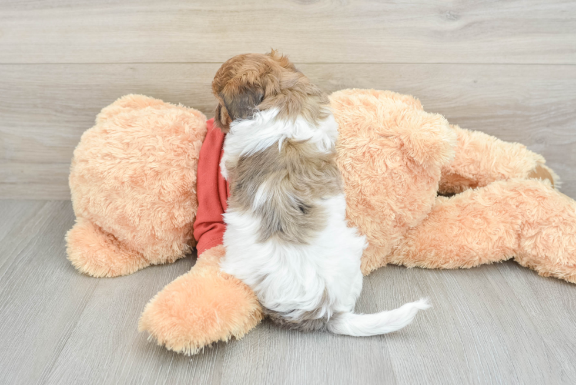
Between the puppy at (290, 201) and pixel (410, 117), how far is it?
About 17.3 centimeters.
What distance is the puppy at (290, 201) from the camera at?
About 60.0 centimeters.
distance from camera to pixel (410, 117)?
About 67.4 centimeters.
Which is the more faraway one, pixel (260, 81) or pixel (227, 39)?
Pixel (227, 39).
